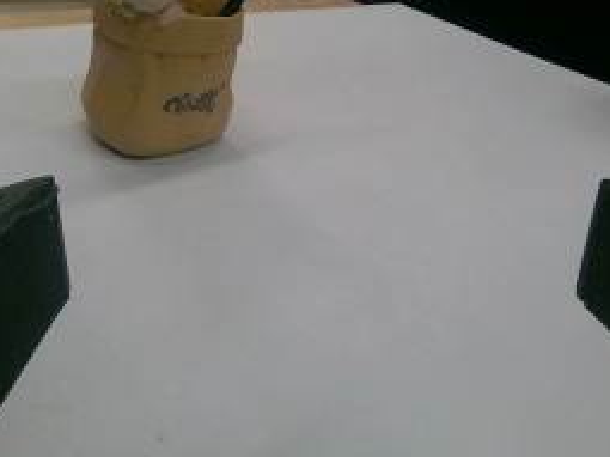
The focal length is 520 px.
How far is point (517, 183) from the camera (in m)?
0.340
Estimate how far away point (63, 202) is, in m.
0.238
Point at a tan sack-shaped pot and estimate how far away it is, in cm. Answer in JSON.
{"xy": [156, 94], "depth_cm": 26.1}
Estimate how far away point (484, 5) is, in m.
1.053
